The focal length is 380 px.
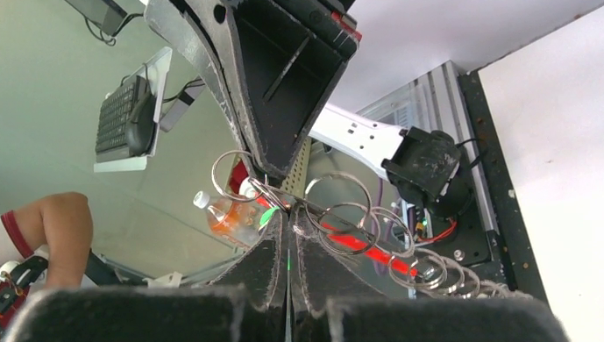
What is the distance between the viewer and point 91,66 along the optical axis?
1158 mm

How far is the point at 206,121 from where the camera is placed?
1.31 metres

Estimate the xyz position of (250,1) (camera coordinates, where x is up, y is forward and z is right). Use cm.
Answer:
(8.2, 18.1, -2.5)

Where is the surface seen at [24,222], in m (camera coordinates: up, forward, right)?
(-0.116, 0.829, -0.627)

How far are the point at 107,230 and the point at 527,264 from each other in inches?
67.83

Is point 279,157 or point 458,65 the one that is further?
point 458,65

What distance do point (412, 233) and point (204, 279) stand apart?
1.813 feet

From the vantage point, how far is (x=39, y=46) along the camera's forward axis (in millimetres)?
1110

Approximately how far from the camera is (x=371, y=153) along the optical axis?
48.9cm

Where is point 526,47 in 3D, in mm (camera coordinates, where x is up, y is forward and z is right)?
(201, 619, 365)

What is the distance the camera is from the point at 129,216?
165.0 centimetres

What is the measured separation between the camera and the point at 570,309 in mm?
398

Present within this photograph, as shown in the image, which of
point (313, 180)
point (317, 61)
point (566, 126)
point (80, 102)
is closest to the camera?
point (317, 61)

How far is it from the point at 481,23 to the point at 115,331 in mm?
761

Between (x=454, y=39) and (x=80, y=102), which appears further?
(x=80, y=102)

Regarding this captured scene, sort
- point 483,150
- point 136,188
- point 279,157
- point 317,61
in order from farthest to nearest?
point 136,188 → point 483,150 → point 317,61 → point 279,157

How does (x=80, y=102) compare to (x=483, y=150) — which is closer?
(x=483, y=150)

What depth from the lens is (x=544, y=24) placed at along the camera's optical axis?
25.55 inches

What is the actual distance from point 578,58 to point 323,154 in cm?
48.4

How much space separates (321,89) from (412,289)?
0.42 m

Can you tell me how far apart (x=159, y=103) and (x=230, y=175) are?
1.236ft

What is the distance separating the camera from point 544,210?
0.47m

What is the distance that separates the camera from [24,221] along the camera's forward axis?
830 mm
